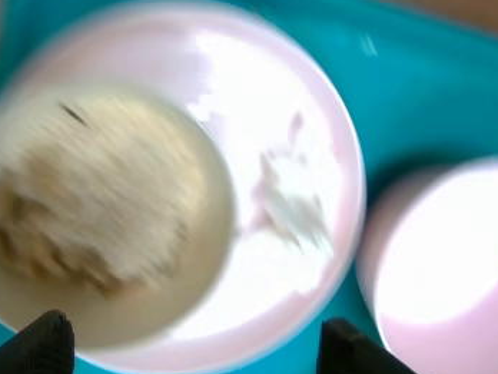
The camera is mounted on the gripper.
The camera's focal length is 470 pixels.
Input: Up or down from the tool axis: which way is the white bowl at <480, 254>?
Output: Down.
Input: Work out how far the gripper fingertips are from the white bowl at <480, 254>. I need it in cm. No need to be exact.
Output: Approx. 25 centimetres.
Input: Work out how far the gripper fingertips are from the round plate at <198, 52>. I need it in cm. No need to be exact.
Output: Approx. 15 centimetres.
